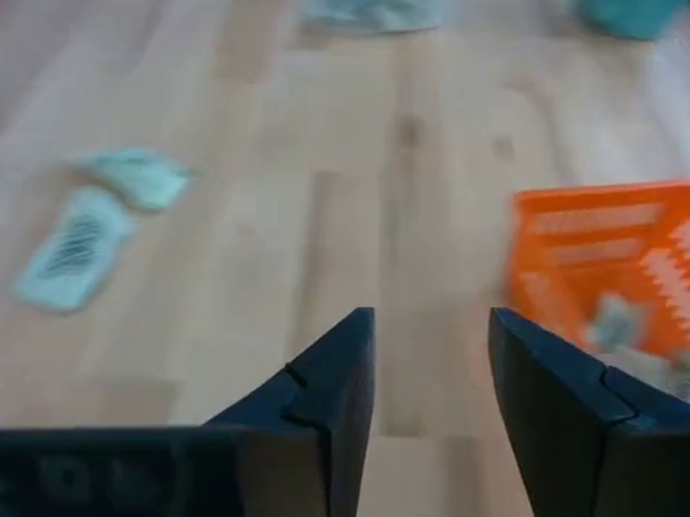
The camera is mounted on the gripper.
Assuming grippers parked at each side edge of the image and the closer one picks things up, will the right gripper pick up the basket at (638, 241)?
yes
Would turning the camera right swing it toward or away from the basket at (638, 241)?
toward
